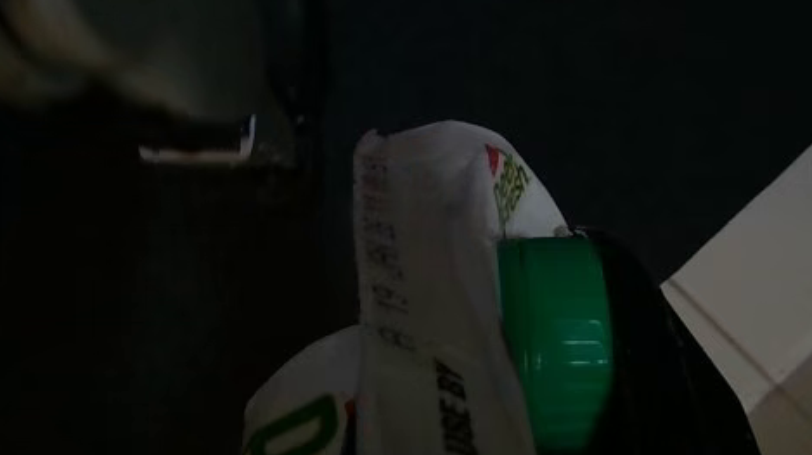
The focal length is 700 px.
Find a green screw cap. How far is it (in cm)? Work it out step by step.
Position in the image: (551, 275)
Endpoints: (512, 355), (612, 344)
Apparent size = sqrt((612 - 512)^2 + (355 - 344)^2) = 101 px
True size: about 1.0 cm
Distance = focal length * true size / apparent size = 700 * 1.0 / 101 = 6.9 cm
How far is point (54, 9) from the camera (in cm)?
19.7
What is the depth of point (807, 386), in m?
0.64
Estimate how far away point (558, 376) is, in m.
0.07
